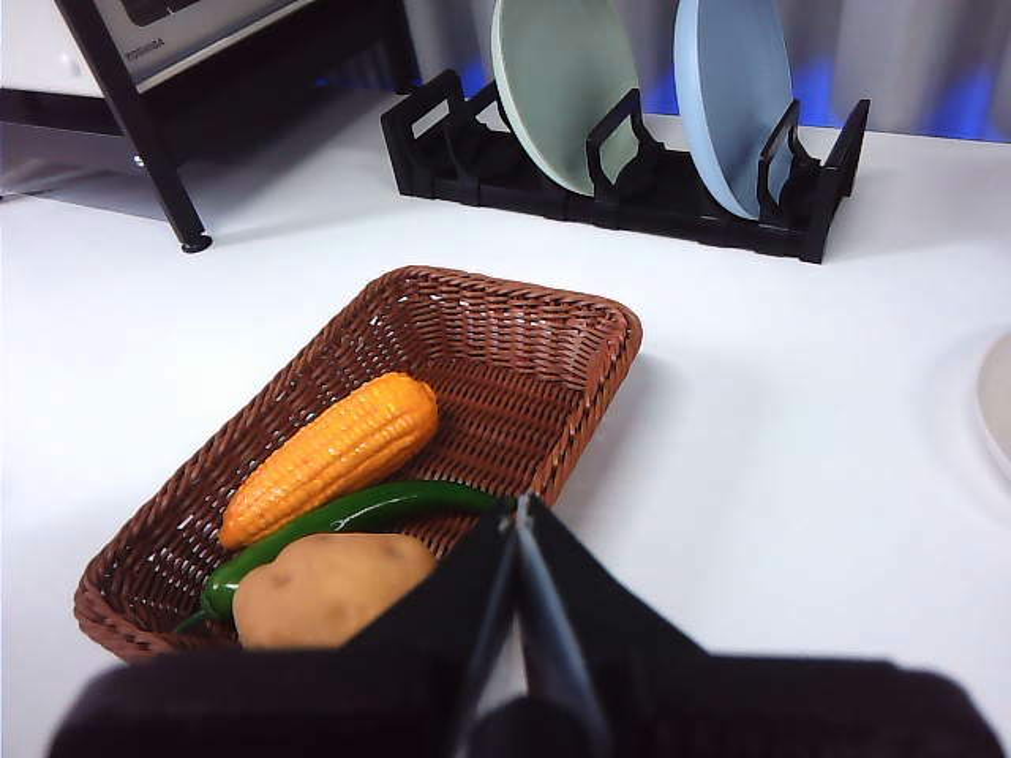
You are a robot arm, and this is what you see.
The corn is roughly 44 mm across.
End to end, the corn spans about 135 mm.
From where the picture was taken, the potato is about 310 mm away.
